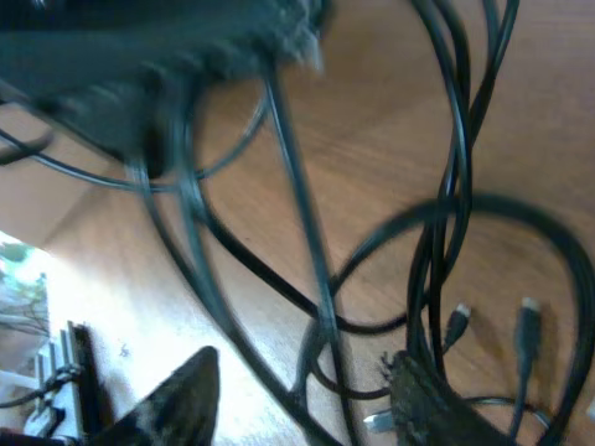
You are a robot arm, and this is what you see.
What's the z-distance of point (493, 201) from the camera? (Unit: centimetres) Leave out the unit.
25.8
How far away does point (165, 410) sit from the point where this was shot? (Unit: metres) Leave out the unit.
0.064
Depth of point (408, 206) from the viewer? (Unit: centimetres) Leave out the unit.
29.8
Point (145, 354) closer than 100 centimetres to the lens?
yes
